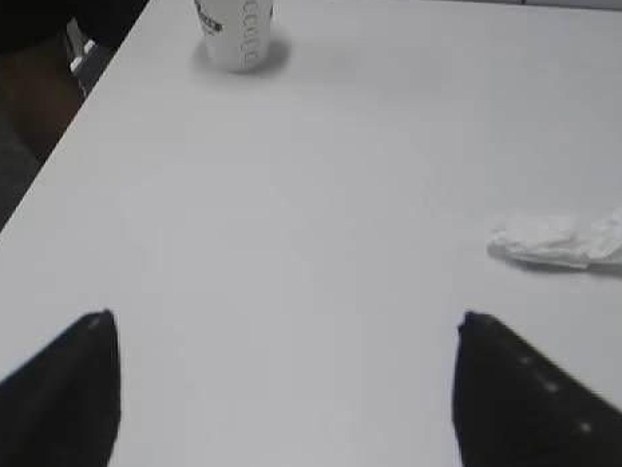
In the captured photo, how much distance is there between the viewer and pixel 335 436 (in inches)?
15.05

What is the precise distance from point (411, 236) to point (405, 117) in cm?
13.7

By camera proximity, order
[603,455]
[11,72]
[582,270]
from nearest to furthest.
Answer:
[603,455] → [582,270] → [11,72]

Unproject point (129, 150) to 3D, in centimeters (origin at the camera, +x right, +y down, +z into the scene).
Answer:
(-15.1, -6.9, 53.6)

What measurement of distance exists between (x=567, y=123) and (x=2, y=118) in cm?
152.4

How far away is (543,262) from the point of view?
458mm

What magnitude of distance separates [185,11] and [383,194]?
0.329 metres

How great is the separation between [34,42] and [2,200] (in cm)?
78.2

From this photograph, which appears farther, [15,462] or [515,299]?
[515,299]

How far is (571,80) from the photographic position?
0.609 m

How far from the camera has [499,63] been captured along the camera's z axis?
62.7 centimetres

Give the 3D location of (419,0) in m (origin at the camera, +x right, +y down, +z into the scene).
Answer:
(0.116, -0.250, 0.700)

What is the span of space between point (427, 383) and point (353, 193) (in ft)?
0.534

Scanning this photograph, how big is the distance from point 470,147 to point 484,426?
0.462 meters

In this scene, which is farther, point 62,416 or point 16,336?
point 16,336

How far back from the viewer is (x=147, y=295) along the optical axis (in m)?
0.442

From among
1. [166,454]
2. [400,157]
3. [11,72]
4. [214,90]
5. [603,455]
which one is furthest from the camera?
[11,72]

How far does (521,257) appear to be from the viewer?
1.504 ft

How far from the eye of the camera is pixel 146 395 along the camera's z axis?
1.294ft

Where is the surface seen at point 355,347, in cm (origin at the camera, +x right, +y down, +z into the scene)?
(2.7, 7.1, 42.1)

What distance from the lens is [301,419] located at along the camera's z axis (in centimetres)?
38.9

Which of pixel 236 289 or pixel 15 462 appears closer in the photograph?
pixel 15 462

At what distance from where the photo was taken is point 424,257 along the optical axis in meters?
0.469
